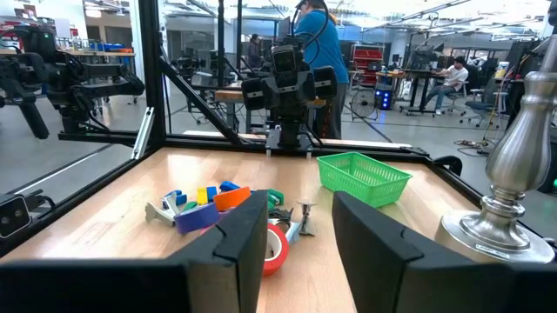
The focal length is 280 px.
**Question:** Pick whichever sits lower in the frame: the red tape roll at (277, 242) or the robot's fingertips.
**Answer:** the red tape roll at (277, 242)

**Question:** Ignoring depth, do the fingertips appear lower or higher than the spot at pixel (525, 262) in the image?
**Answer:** higher

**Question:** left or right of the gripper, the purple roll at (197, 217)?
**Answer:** left

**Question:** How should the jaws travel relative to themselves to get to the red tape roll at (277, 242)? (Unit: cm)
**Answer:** 1.2 cm to the left, 16.4 cm down and 19.3 cm forward

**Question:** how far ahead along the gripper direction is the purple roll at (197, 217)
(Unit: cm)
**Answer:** 23.1 cm

